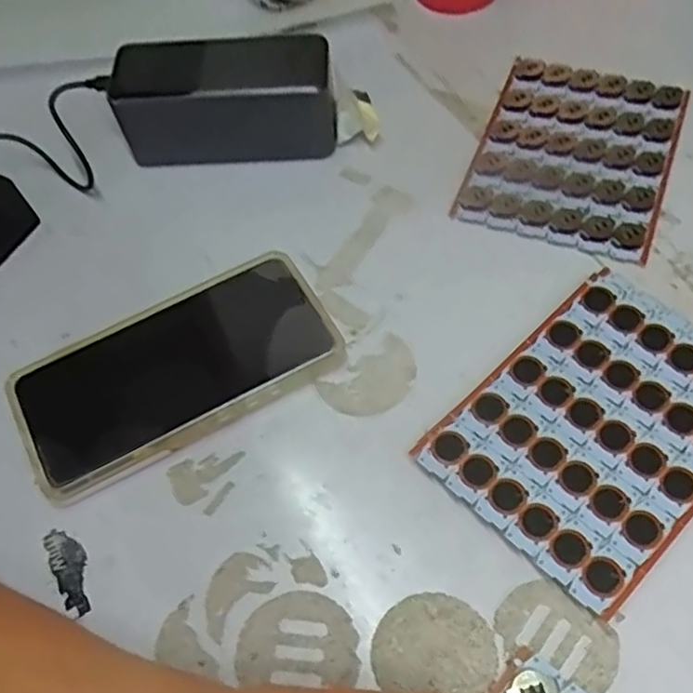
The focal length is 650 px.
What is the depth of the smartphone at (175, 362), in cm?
34.6
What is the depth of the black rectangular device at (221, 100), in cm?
40.6
